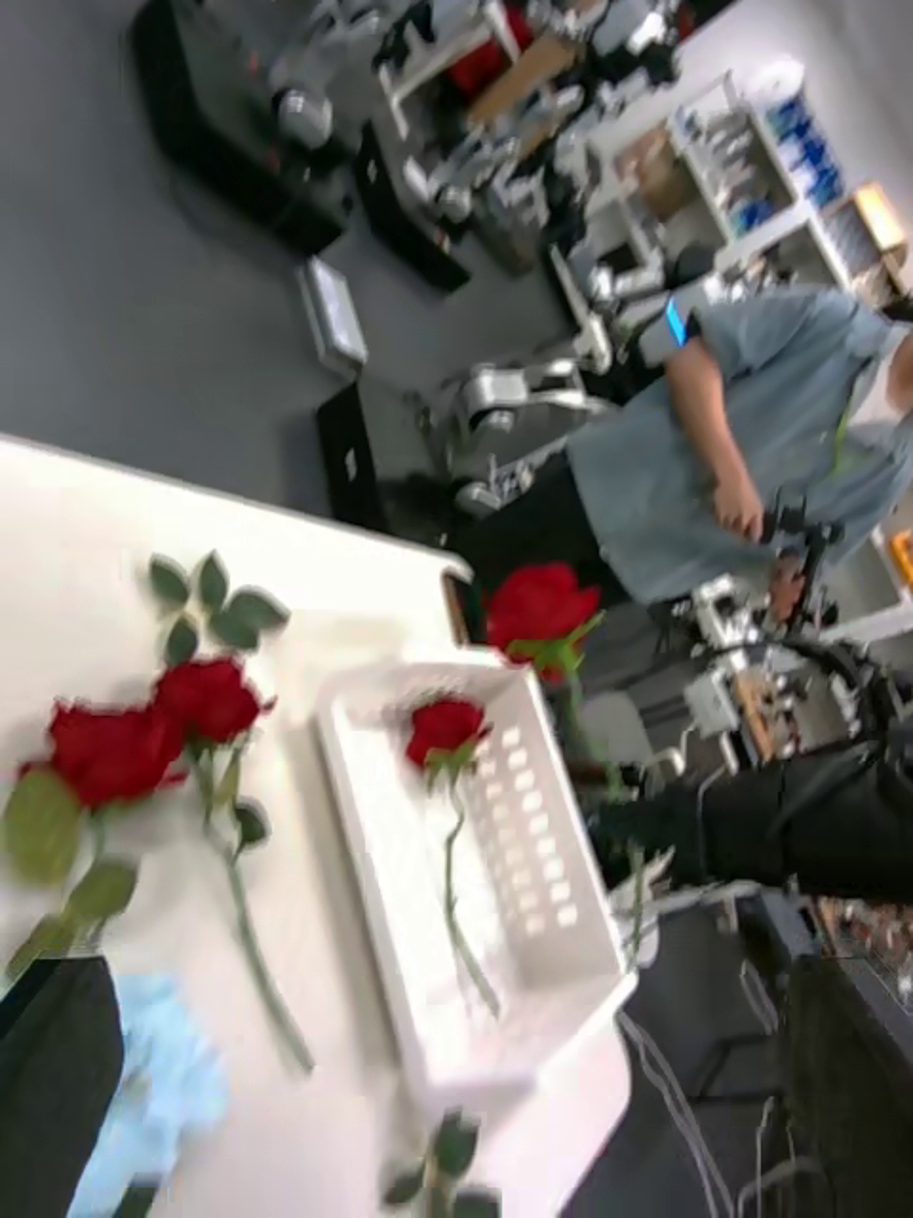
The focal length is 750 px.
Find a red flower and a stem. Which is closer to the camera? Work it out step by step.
Red flower: pixel (210, 699), depth ≈ 51.5 cm
Stem: pixel (461, 944), depth ≈ 72.5 cm
Comparison: 51.5 < 72.5
Closer to the camera: red flower
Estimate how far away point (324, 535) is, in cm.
82.4
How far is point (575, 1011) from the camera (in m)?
0.688
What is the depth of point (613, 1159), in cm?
210.8
